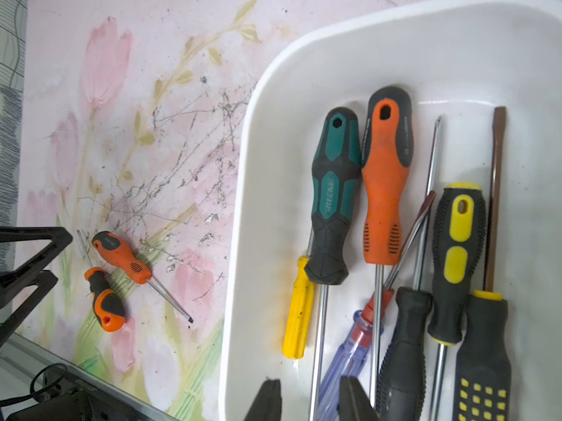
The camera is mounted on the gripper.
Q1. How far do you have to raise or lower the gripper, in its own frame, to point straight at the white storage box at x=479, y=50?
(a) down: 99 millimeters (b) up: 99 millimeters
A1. b

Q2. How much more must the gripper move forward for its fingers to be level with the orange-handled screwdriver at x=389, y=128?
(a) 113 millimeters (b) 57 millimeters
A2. a

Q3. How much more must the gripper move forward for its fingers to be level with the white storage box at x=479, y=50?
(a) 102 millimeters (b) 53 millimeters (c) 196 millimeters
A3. a

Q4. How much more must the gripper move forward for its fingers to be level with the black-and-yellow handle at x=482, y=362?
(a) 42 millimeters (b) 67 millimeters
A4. a

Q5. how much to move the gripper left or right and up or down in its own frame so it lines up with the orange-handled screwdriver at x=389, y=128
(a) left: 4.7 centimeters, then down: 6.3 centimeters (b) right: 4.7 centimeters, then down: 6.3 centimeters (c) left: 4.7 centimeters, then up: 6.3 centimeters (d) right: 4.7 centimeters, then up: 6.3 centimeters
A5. d

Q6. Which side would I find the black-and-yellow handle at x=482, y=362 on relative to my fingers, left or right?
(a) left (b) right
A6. b

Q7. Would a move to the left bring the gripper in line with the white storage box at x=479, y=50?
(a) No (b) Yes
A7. a

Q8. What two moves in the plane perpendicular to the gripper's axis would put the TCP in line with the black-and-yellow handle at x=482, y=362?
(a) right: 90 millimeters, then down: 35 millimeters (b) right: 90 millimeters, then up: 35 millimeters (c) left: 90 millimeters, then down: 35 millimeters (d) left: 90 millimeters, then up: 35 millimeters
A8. a

